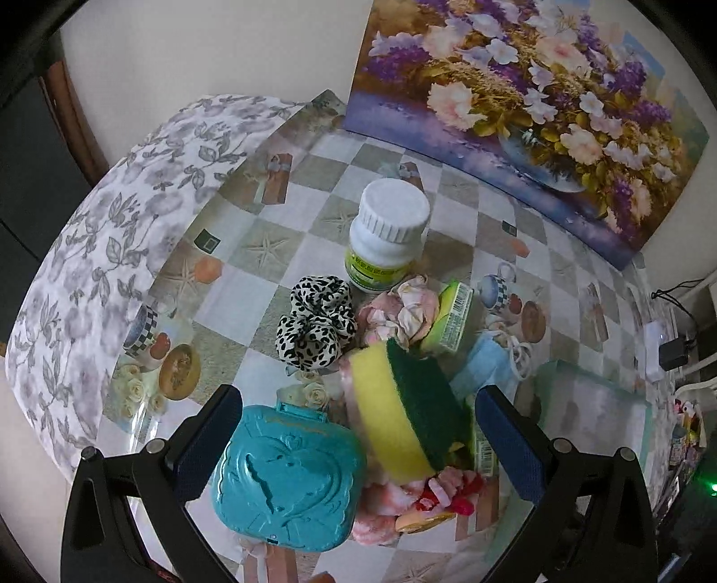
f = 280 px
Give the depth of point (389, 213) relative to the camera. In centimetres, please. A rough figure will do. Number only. 18
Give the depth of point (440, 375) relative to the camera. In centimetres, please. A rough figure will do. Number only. 19
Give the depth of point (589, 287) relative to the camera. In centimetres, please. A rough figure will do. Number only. 32
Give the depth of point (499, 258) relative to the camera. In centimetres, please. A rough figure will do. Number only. 31
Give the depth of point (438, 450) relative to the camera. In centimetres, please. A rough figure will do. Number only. 12
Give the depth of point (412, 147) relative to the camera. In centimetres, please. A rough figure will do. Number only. 37
